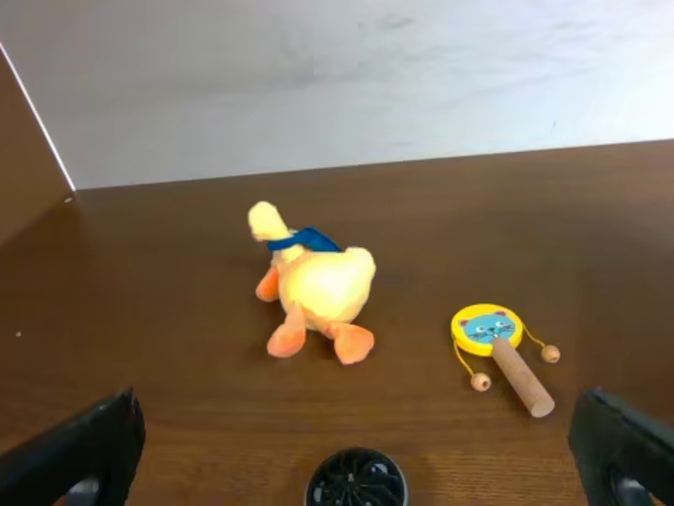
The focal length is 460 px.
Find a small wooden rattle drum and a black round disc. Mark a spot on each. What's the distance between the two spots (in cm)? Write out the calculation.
Small wooden rattle drum: at (487, 325), depth ≈ 32.9 cm
Black round disc: at (355, 479), depth ≈ 23.4 cm
Offset across the image ≈ 11.4 cm
Depth offset = 32.9 - 23.4 = 9.5 cm
Straight-line distance = sqrt(offset across the image^2 + depth offset^2) = sqrt(11.4^2 + 9.5^2) = 14.8 cm
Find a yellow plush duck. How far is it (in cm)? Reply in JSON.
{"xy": [319, 280], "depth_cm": 33.5}
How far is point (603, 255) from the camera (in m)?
0.40
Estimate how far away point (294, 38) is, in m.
0.56
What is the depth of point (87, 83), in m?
0.62
